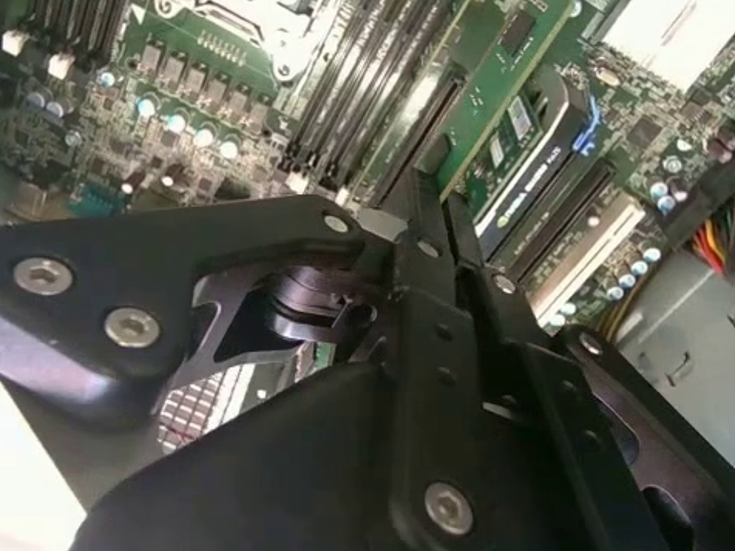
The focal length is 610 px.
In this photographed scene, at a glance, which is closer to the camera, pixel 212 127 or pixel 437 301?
pixel 437 301

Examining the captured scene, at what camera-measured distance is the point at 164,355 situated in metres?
0.075

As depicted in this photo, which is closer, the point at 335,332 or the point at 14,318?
the point at 14,318

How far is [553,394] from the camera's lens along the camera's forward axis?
93mm

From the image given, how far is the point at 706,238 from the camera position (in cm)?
26.5

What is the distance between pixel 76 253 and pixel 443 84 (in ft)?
0.691

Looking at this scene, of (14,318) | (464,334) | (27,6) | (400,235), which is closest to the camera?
(14,318)

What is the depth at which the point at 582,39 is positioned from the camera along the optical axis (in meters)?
0.248

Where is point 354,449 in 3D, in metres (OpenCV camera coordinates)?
(-0.002, 0.022, 0.078)

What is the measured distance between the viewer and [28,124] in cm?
29.6

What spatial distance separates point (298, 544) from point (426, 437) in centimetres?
1.9

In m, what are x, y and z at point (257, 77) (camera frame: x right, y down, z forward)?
(-0.049, -0.089, 0.271)

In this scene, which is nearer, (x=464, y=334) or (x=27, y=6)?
(x=464, y=334)

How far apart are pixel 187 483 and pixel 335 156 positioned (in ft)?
0.766

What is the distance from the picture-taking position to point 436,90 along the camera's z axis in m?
0.265

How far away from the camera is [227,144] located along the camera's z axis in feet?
0.931

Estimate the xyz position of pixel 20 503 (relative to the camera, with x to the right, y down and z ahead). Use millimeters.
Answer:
(-42, 28, 77)

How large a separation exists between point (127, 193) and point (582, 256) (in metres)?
0.227

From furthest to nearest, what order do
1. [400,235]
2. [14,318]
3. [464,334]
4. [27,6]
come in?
[27,6] → [400,235] → [464,334] → [14,318]

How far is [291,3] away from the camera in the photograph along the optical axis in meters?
0.247

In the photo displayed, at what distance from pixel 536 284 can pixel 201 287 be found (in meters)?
0.254

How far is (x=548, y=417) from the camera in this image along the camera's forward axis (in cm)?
8.9

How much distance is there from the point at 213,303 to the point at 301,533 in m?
0.044
